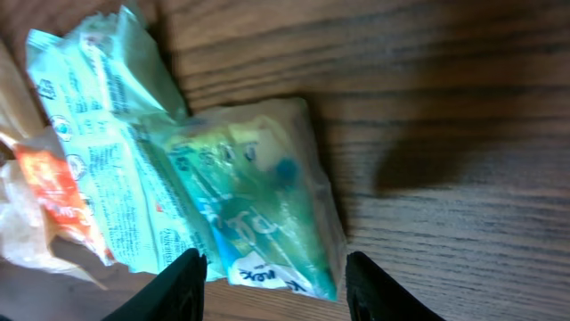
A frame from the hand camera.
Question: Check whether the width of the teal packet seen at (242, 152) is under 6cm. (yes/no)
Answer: yes

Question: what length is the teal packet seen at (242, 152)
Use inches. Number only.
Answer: 2.7

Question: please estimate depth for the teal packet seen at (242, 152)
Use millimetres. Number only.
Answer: 89

